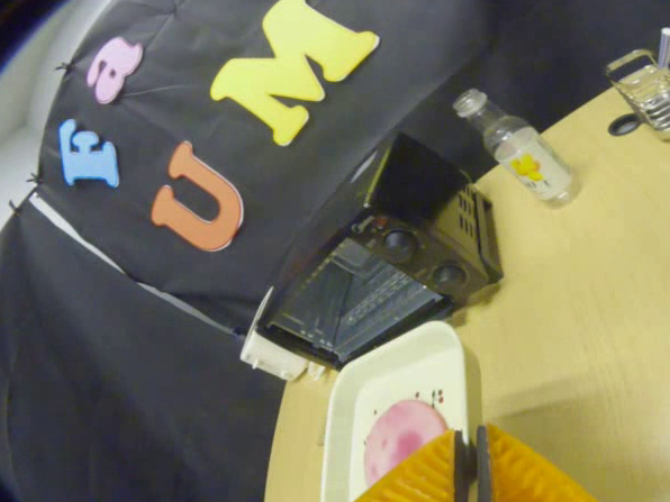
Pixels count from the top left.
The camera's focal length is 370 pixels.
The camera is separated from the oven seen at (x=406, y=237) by 37.9 centimeters.
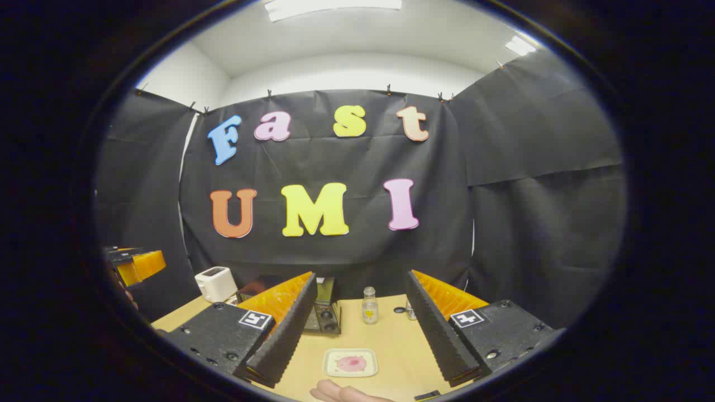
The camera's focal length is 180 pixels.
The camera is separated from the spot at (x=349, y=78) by 114.4 centimeters.
